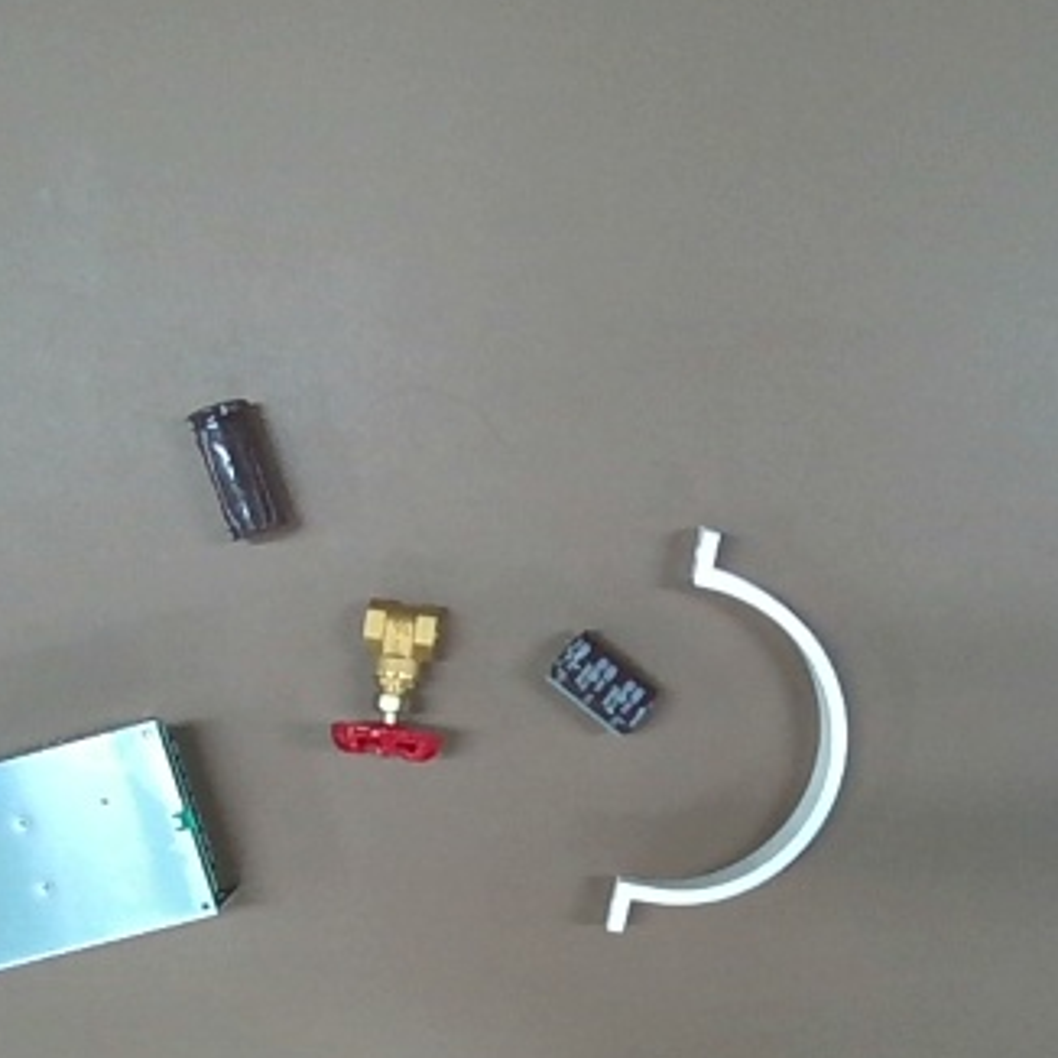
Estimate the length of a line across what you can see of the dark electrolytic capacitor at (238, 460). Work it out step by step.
True span ≈ 6.3 cm
Endpoints: (219, 402), (263, 535)
Span in pixels = √((263 - 219)² + (535 - 402)²) = 140 px
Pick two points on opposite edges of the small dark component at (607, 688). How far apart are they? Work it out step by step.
True span ≈ 5.0 cm
Endpoints: (562, 650), (644, 720)
Span in pixels = √((644 - 562)² + (720 - 650)²) = 108 px
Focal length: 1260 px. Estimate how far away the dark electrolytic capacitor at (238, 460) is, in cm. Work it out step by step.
Distance from the camera = focal length × true span / span in pixels = 1260 × 6.3 / 140 = 56.7 cm
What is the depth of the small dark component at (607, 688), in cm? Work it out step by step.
Distance from the camera = focal length × true span / span in pixels = 1260 × 5.0 / 108 = 58.3 cm
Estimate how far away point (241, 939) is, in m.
0.642
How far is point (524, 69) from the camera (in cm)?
56.6
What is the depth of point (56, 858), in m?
0.599
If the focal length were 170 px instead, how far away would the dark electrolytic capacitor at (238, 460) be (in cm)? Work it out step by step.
Distance from the camera = focal length × true span / span in pixels = 170 × 6.3 / 140 = 7.7 cm
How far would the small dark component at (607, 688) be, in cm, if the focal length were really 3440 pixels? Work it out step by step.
Distance from the camera = focal length × true span / span in pixels = 3440 × 5.0 / 108 = 159.3 cm
